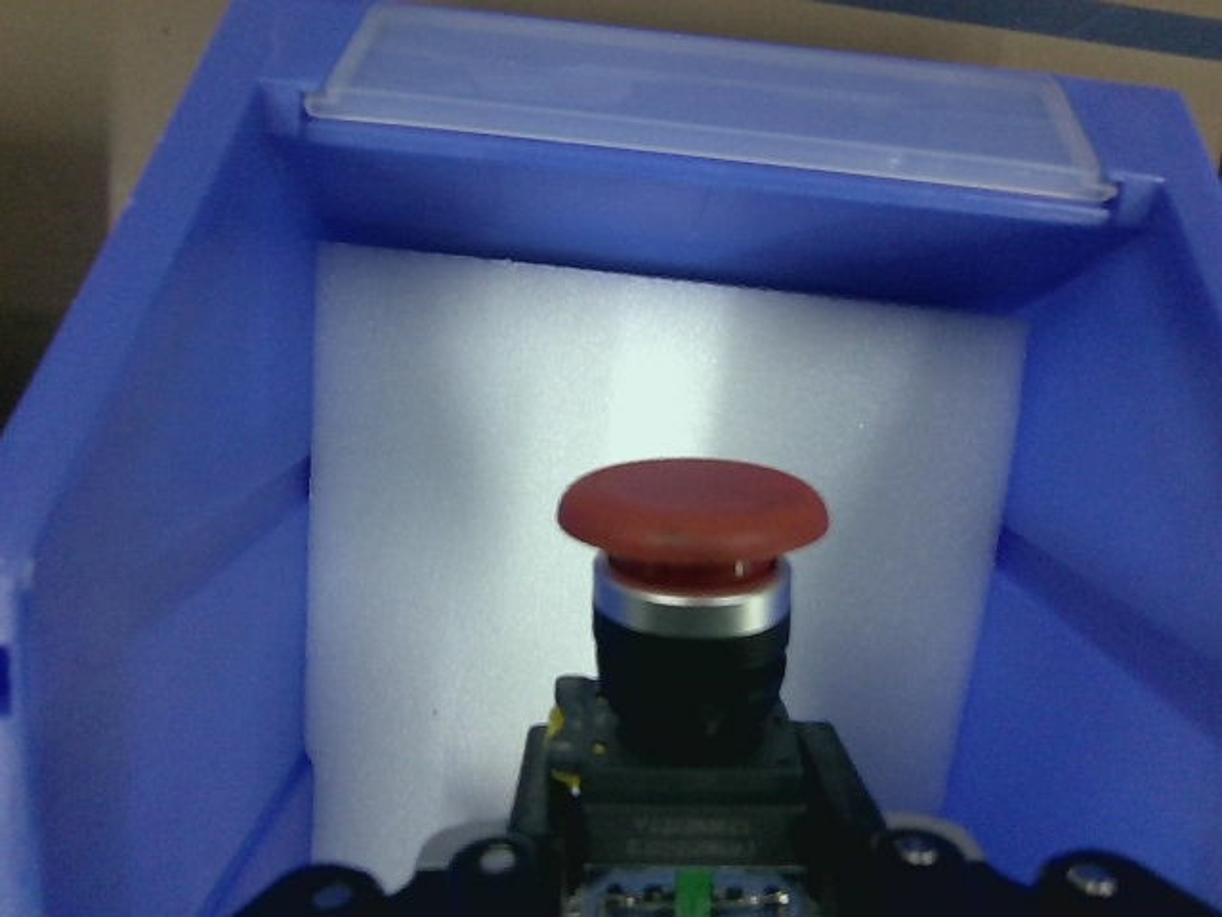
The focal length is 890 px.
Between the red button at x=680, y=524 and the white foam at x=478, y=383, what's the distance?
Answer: Somewhere around 10.3 centimeters.
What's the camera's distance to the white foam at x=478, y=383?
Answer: Around 21.8 centimeters.
